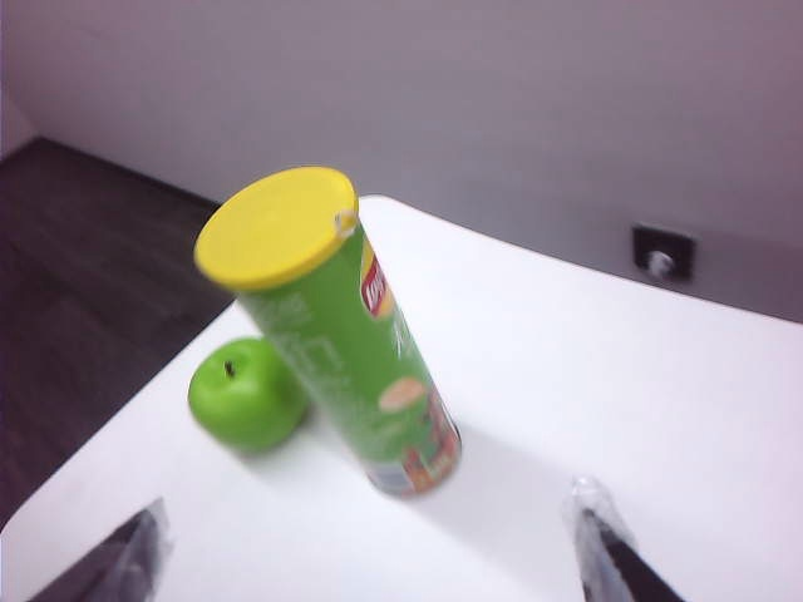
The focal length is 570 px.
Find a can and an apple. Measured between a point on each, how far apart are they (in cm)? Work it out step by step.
Can: pixel (285, 243), depth ≈ 22.7 cm
Apple: pixel (246, 398), depth ≈ 37.4 cm
Difference in the image plane ≈ 10.4 cm
Depth difference = 37.4 − 22.7 = 14.7 cm
Straight-line distance = √(difference in the image plane² + depth difference²) = √(10.4² + 14.7²) = 18.0 cm
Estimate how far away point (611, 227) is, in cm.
89.0
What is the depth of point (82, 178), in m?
2.438
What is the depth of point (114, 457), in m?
0.458
